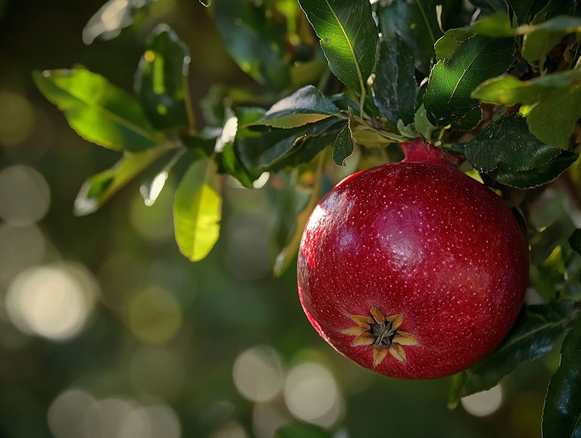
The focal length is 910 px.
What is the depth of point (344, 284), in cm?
34.4
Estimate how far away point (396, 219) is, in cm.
33.8
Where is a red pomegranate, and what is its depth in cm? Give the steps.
Location: (413, 267)
Opposite edges: (300, 253), (526, 282)
Span in the image = √((526 − 300)² + (282 − 253)²) = 228 px
Real span ≈ 8.7 cm
Distance = focal length × real span / span in the image = 910 × 8.7 / 228 = 34.7 cm
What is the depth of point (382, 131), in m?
0.375
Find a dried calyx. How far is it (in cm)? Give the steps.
Location: (380, 334)
Opposite edges: (350, 317), (418, 344)
Span in the image = √((418 − 350)² + (344 − 317)²) = 73 px
Real span ≈ 2.9 cm
Distance = focal length × real span / span in the image = 910 × 2.9 / 73 = 36.2 cm
